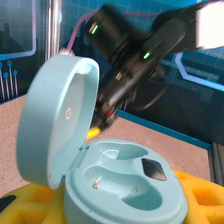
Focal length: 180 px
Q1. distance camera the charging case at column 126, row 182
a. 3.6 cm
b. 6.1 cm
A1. b

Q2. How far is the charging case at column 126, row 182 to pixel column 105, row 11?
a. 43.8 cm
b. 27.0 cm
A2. b

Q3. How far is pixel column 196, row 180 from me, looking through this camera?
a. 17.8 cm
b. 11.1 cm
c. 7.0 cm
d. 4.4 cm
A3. c

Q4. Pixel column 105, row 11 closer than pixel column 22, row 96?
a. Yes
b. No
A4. a

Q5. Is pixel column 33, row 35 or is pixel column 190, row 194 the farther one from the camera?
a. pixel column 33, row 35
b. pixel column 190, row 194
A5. a

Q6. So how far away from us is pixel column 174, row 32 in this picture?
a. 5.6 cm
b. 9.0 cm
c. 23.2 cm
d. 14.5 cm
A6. c

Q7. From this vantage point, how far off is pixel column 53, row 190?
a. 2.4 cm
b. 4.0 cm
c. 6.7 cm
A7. c

